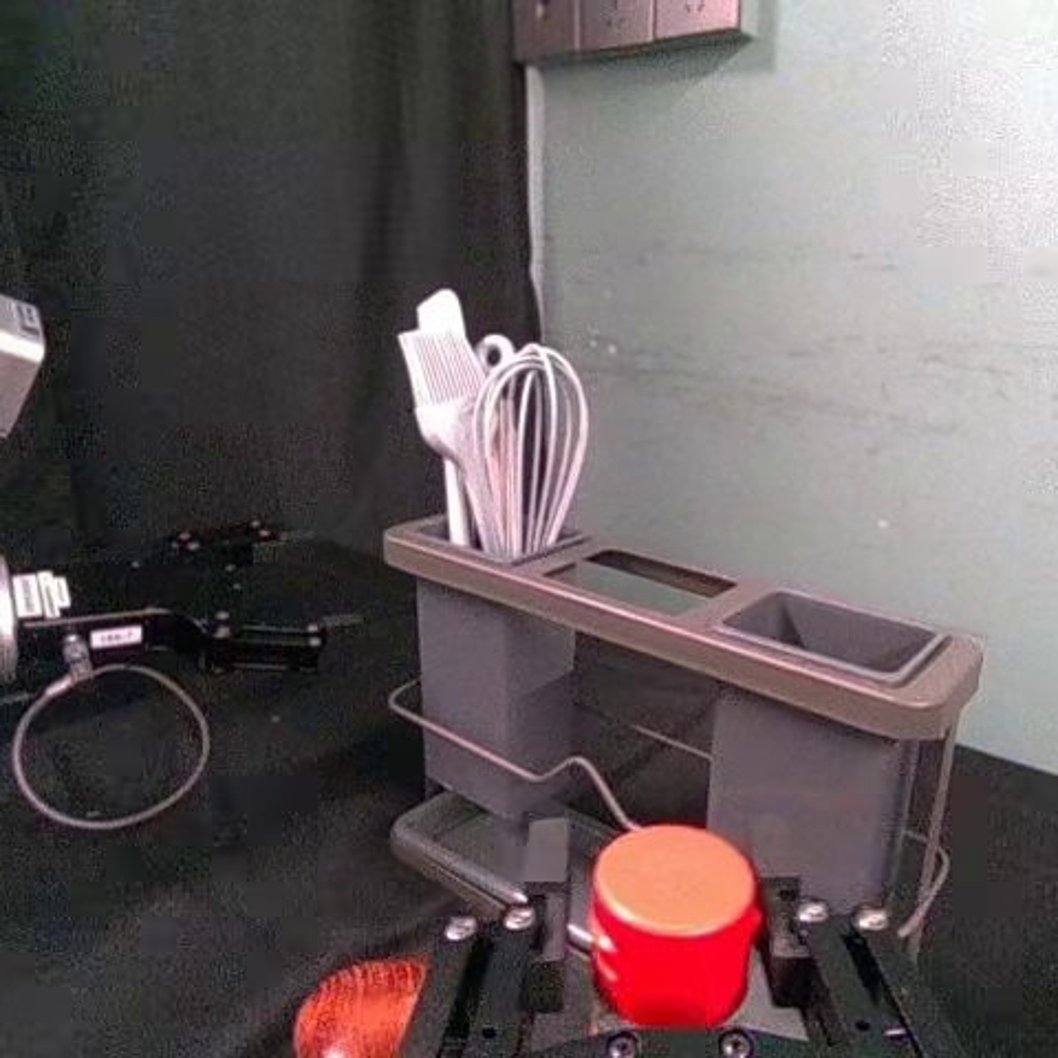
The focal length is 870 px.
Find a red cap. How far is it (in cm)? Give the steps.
Pixel: (675, 924)
Endpoints: (589, 925), (761, 925)
Size in the image = 761 - 589 = 172 px
Actual size: about 2.8 cm
Distance from the camera = focal length * actual size / size in the image = 870 * 2.8 / 172 = 14.2 cm
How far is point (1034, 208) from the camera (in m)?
0.688
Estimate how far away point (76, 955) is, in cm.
35.1
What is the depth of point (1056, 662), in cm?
76.0
